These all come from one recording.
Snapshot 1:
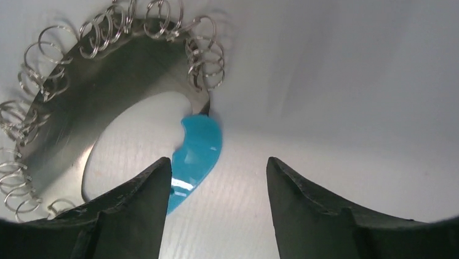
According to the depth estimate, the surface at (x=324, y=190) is 97 millimetres from the camera.
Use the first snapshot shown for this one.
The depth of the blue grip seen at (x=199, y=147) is 178 millimetres.
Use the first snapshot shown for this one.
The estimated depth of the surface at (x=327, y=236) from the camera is 67 millimetres.
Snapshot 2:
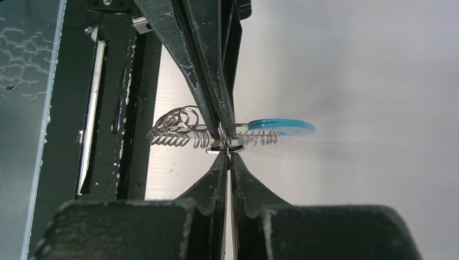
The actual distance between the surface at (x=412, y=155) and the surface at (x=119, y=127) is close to 416 millimetres.
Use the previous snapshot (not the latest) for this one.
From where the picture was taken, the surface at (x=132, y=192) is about 91 millimetres away.
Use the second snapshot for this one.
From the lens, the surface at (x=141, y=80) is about 353 millimetres away.
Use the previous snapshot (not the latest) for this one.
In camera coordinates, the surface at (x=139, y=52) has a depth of 166 millimetres.
